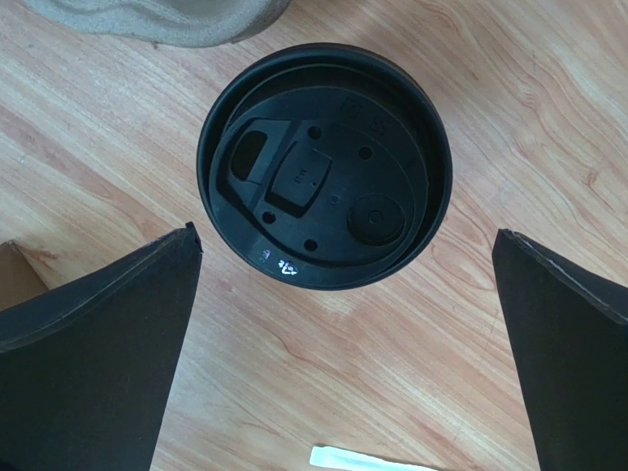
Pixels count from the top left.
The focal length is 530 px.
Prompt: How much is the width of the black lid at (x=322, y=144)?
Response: 8.4 cm.

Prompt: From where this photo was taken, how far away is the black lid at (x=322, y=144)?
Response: 16.6 cm.

